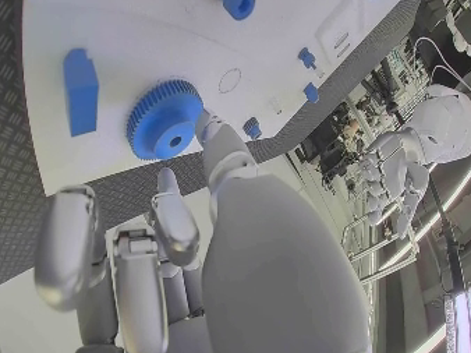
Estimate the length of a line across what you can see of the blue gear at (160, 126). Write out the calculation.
Real size ~ 5.2 cm
Opposite edges: (150, 160), (175, 80)
Size in pixels = sqrt((175 - 150)**2 + (160 - 80)**2) = 84 px
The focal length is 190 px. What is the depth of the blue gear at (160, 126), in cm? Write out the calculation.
Distance from the camera = focal length * real size / size in pixels = 190 * 5.2 / 84 = 11.8 cm
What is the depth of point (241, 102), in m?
0.19
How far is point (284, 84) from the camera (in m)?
0.22
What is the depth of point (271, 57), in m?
0.15
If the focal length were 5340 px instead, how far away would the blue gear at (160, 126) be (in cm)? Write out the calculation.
Distance from the camera = focal length * real size / size in pixels = 5340 * 5.2 / 84 = 330.6 cm
